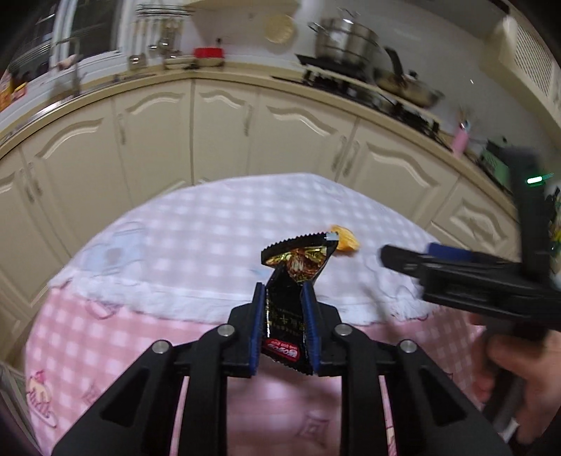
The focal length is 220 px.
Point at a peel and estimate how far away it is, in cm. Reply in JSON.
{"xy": [345, 239], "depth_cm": 21.9}
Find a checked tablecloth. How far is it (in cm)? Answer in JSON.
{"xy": [196, 224], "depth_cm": 21.0}
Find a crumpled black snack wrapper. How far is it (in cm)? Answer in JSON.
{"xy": [292, 276], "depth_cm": 12.3}
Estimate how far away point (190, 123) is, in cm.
96.3
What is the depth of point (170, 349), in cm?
6.1
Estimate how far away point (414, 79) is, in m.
0.539
